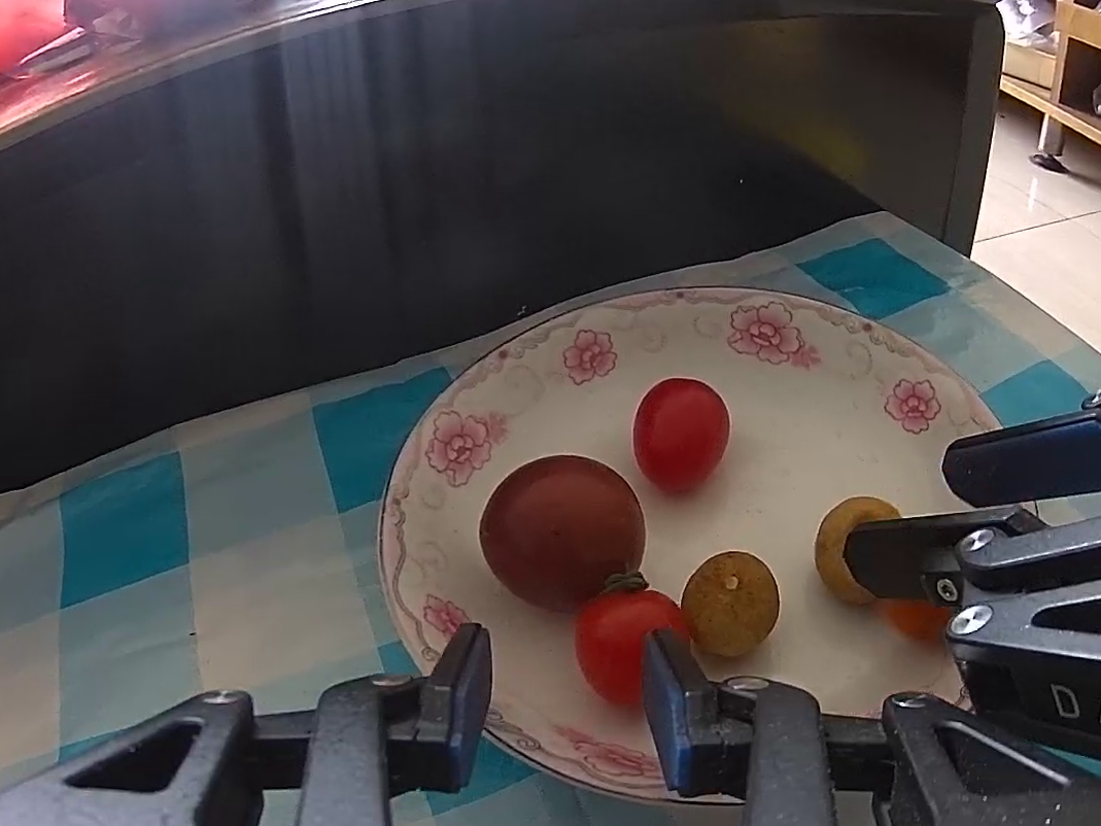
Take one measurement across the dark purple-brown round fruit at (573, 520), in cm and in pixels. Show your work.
Physical size ≈ 4.2 cm
Edges: (494, 576), (628, 483)
Size in the image = sqrt((628 - 494)^2 + (576 - 483)^2) = 163 px
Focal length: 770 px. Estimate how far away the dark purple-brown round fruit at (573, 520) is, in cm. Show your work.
Distance from the camera = focal length * physical size / size in the image = 770 * 4.2 / 163 = 19.8 cm
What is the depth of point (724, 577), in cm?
18.6
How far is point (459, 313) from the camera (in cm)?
30.6
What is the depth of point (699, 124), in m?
0.290
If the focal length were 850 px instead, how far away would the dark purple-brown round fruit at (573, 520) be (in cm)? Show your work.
Distance from the camera = focal length * physical size / size in the image = 850 * 4.2 / 163 = 21.9 cm
